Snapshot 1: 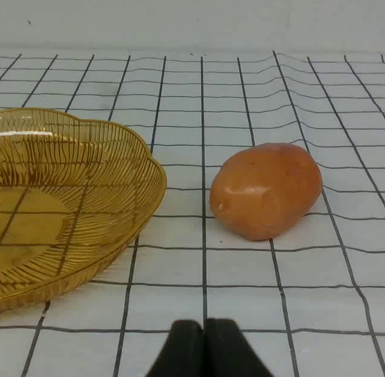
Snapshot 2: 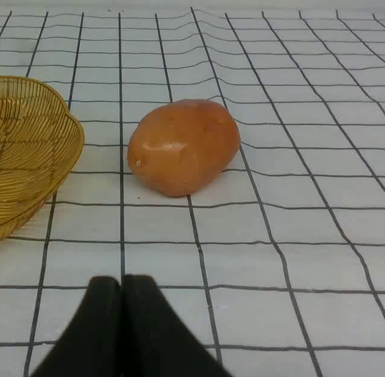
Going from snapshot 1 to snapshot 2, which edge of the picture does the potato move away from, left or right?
Right.
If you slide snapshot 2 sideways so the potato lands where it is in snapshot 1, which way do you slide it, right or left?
Right.
